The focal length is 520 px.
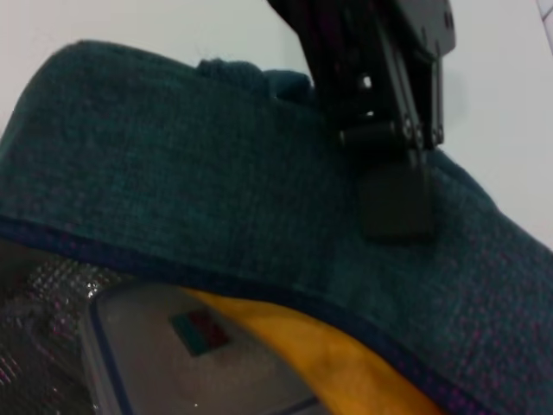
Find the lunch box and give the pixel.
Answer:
(163, 364)

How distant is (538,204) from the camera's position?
0.431m

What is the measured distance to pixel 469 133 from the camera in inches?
17.46

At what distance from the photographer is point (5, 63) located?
13.45 inches

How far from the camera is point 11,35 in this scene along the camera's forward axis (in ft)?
1.156

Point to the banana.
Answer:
[346, 364]
